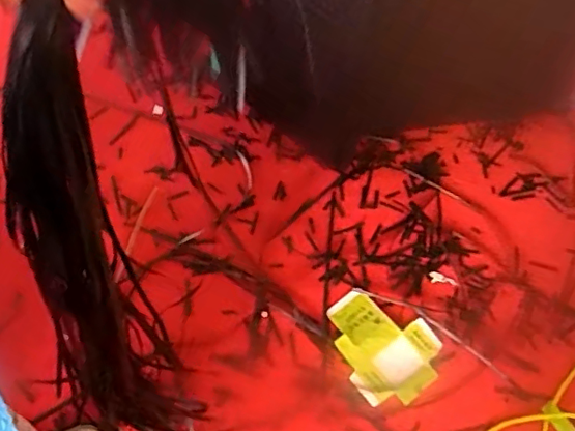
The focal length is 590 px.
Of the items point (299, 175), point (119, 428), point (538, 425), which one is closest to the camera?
point (119, 428)

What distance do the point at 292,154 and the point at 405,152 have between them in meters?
0.283

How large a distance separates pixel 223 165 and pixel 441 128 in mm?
586

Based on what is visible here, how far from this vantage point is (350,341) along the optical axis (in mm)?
1216

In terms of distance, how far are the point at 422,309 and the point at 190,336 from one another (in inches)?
19.32

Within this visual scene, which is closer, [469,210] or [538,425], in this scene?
[538,425]

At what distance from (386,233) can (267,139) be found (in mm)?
378

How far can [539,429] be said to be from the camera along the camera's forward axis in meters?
1.151

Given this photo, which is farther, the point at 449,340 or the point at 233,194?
the point at 233,194

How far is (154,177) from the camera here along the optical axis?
4.528 feet

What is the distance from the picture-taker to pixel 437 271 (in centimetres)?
130.8

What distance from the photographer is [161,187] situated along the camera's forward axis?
138.1cm

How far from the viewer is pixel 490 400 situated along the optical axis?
3.863ft

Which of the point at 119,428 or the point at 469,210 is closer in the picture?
the point at 119,428

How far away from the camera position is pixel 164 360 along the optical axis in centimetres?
109.6

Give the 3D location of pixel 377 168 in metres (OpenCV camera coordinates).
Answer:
(0.221, -0.116, 1.450)

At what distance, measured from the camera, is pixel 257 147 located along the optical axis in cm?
146.3

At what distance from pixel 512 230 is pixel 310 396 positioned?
0.625m

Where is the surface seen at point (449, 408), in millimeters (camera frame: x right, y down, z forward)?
(317, 378, 1157)

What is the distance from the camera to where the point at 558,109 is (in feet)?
5.094

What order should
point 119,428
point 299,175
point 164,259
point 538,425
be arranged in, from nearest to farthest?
point 119,428, point 538,425, point 164,259, point 299,175

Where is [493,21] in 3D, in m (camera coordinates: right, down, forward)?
(0.479, -0.452, 1.375)

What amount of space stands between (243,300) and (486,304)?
0.523 m
